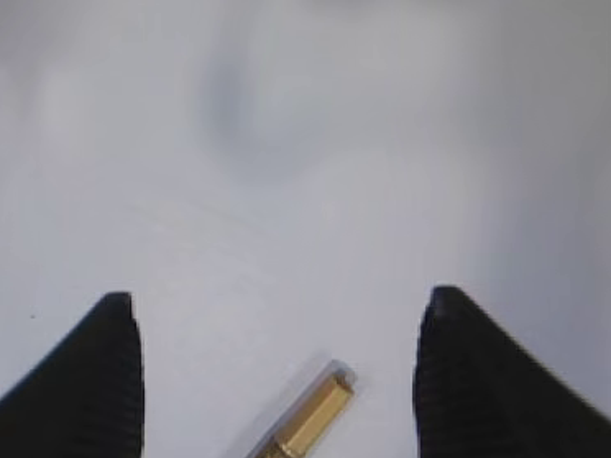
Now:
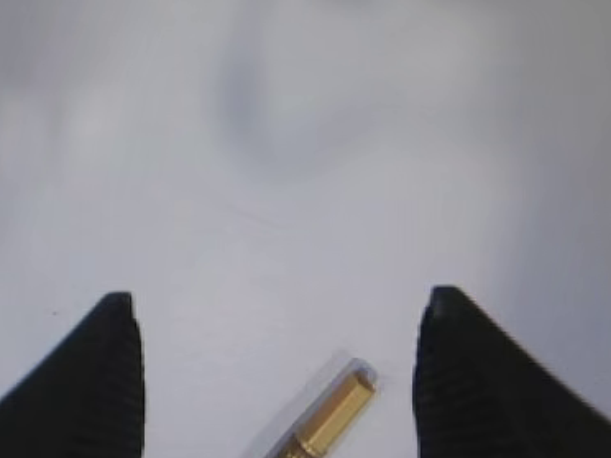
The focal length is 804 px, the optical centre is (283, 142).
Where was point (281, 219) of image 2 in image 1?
[261, 221]
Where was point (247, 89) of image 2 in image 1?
[226, 91]
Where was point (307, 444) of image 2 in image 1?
[287, 446]
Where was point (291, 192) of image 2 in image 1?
[271, 195]
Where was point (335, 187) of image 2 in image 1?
[315, 190]
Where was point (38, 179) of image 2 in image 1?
[16, 181]
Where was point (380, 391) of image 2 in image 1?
[359, 393]
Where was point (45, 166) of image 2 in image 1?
[22, 168]
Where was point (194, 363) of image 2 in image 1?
[173, 366]
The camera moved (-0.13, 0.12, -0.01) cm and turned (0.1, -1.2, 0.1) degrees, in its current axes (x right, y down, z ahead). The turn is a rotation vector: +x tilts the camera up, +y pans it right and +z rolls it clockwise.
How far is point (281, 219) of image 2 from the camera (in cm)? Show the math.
Same point in image 1: (261, 221)
Lens distortion: small
Corrected for the turn = (261, 221) rotated by (-0.1, 1.2, -0.1) degrees = (278, 222)
Shift in x = 278 − 281 = -3 px, too small to triangulate
Depth by eye ≈ 30.3 cm
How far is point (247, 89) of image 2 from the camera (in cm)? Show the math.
Same point in image 1: (226, 91)
Lens distortion: small
Corrected for the turn = (226, 91) rotated by (-0.1, 1.2, -0.1) degrees = (243, 93)
Shift in x = 243 − 247 = -4 px, too small to triangulate
Depth by eye ≈ 29.8 cm
